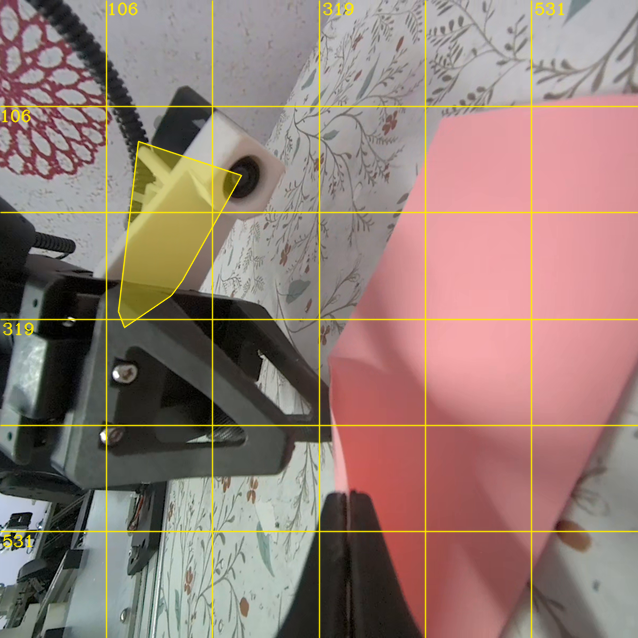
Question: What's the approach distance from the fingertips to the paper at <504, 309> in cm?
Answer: 4.1

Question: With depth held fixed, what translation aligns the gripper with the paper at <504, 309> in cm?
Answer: right: 5.2, up: 3.6

